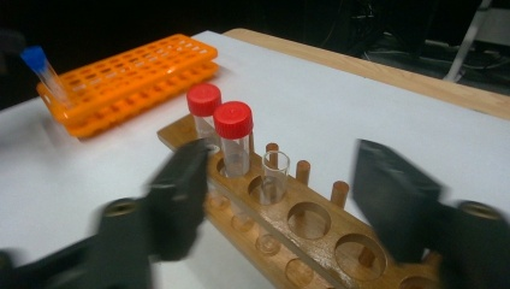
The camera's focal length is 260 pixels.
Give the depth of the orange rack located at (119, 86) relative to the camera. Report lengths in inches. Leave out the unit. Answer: 14.0
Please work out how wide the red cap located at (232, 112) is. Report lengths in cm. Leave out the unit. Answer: 2.0
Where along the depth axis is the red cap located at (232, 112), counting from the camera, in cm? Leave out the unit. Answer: 13.7
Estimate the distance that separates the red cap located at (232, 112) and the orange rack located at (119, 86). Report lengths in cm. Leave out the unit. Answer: 28.6
